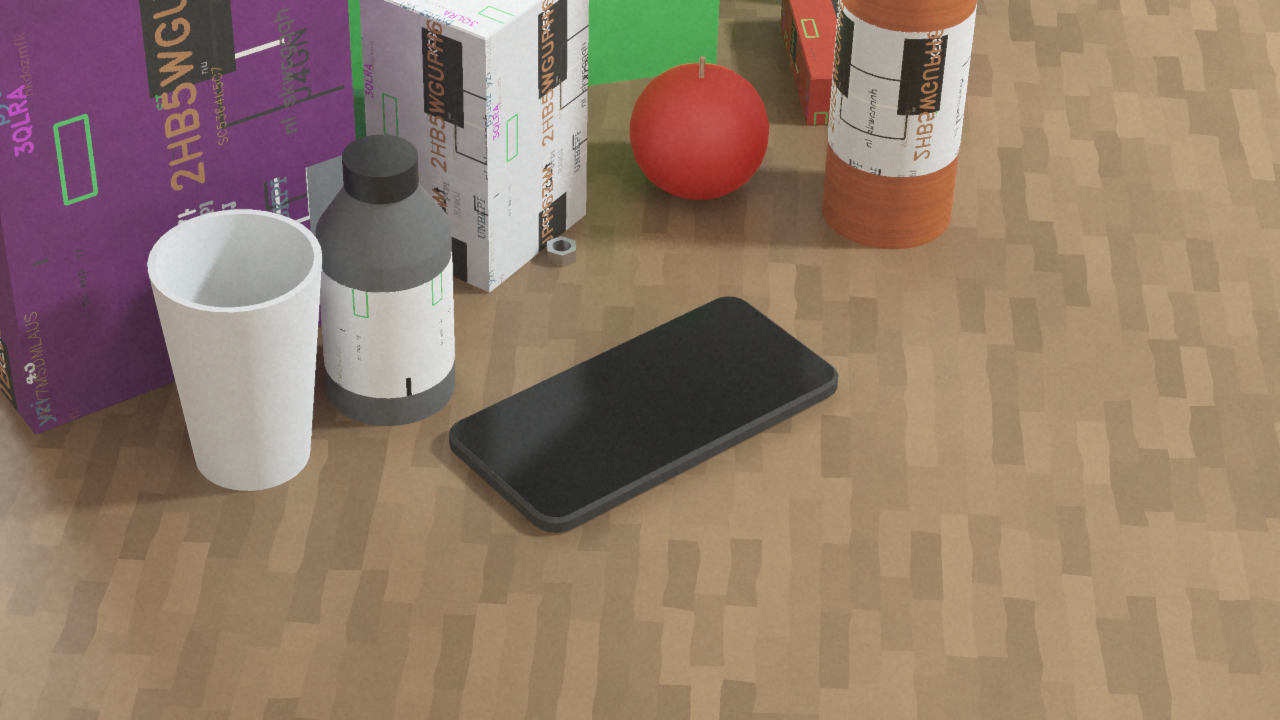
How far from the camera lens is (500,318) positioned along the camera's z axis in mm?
1139

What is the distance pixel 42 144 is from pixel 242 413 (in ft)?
0.421

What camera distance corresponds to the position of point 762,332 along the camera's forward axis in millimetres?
1122

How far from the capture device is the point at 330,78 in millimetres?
1059

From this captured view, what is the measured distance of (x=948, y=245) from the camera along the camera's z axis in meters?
1.189

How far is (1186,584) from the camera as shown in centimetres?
101.6

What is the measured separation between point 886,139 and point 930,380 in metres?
0.114

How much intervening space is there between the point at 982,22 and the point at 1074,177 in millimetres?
143

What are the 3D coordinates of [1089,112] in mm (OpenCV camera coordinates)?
(221, -122, 1278)

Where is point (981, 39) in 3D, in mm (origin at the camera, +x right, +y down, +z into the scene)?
(175, -164, 1329)

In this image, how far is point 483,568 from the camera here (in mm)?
1014

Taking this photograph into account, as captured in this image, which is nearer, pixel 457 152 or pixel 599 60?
pixel 457 152

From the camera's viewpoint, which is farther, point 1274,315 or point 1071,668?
point 1274,315

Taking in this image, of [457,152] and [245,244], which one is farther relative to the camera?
[457,152]

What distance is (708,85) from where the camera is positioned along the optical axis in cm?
118.0

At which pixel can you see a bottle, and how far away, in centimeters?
(386, 289), 103.6 centimeters

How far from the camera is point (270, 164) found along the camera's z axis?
1.065m

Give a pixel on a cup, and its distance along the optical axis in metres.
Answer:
(245, 348), 0.991 metres

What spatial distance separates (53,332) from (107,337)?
2.5cm
